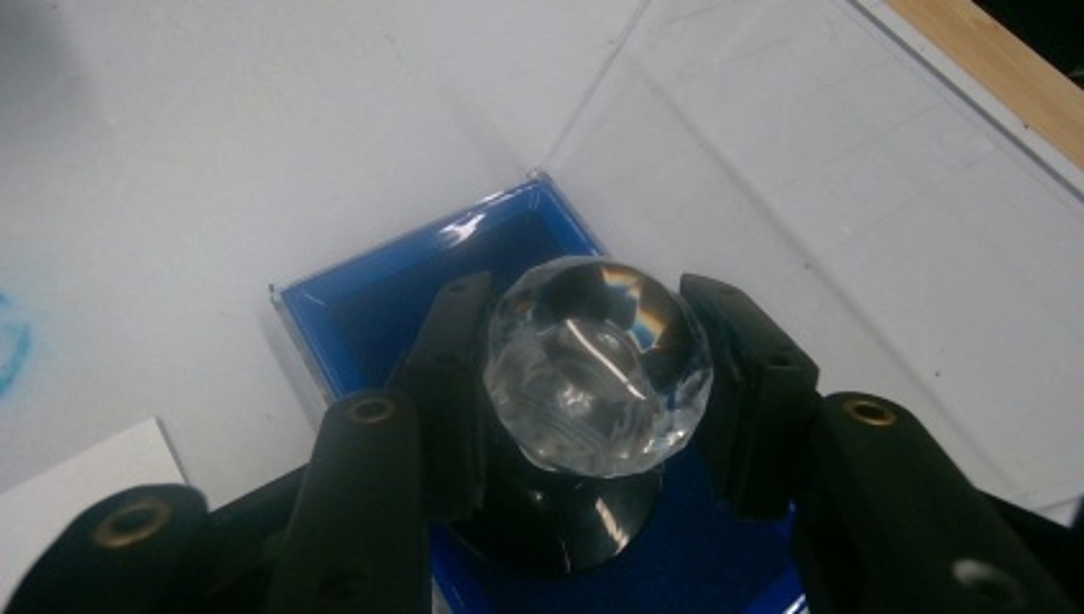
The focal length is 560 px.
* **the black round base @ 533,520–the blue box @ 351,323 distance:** 2.6 inches
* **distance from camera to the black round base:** 4.9 inches
